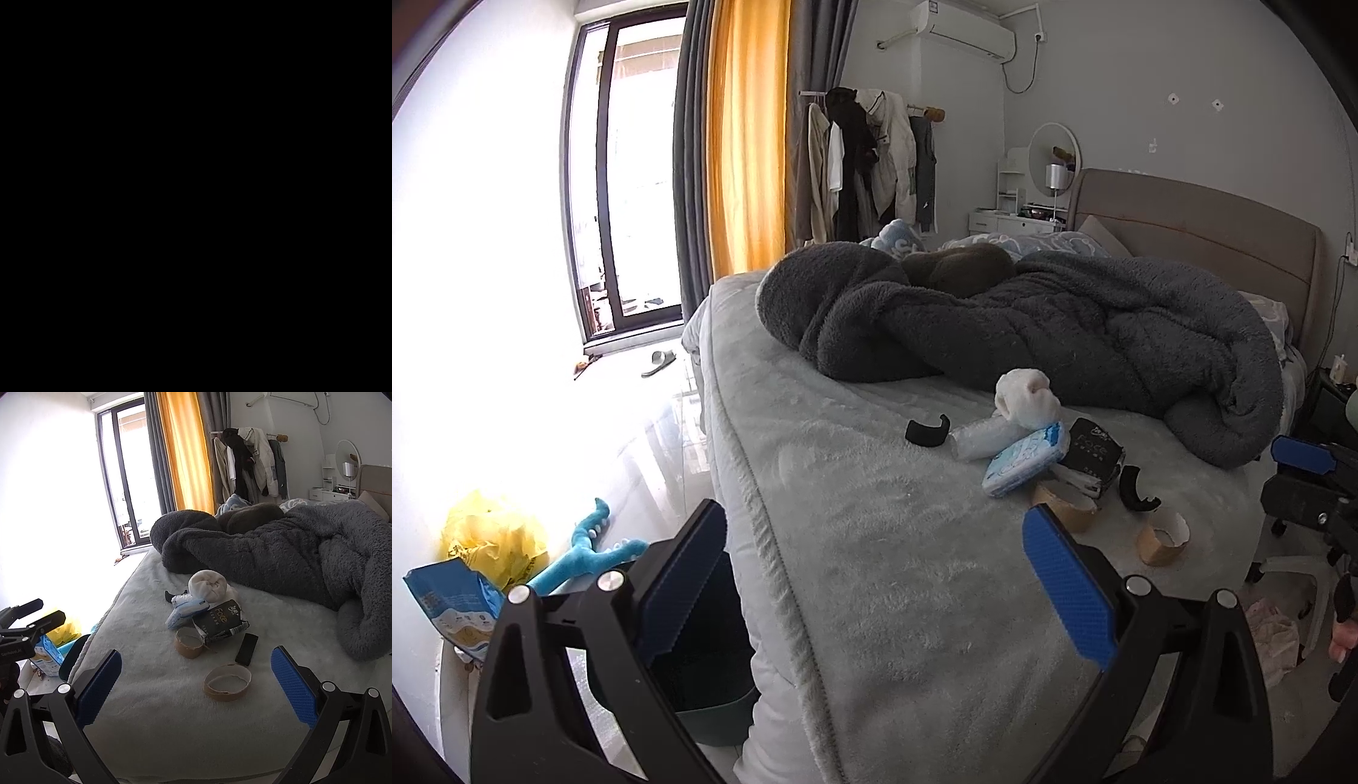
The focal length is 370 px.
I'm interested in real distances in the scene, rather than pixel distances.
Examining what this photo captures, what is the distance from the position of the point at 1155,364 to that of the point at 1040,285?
237 millimetres

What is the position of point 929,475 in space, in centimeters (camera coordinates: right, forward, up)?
(4.6, 30.5, -7.0)

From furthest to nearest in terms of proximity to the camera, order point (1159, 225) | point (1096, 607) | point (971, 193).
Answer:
1. point (971, 193)
2. point (1159, 225)
3. point (1096, 607)

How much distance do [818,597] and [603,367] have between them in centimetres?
205.6

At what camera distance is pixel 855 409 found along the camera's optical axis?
0.41 metres

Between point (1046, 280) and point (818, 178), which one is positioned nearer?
point (1046, 280)

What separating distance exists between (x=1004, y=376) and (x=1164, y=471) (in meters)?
0.21

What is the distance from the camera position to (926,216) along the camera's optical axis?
2026 mm

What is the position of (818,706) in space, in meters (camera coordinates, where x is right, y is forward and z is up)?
(-0.030, 0.145, -0.169)

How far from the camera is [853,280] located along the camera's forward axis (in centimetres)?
49.8

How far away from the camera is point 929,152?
5.985 ft

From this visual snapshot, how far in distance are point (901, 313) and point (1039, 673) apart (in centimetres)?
39.0

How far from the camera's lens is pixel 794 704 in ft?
0.51

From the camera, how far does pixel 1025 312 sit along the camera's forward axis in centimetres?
50.5

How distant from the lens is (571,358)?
1572 millimetres

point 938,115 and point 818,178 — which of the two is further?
point 938,115

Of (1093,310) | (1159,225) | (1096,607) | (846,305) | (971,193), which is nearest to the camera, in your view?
(1096,607)

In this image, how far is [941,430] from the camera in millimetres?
355

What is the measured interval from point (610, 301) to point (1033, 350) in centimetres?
238.7

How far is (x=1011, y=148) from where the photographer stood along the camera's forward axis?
2.24 metres

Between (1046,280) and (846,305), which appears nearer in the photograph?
(846,305)

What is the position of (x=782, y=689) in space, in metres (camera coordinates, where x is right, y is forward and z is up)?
(-0.058, 0.173, -0.186)

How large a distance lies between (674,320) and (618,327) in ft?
1.34
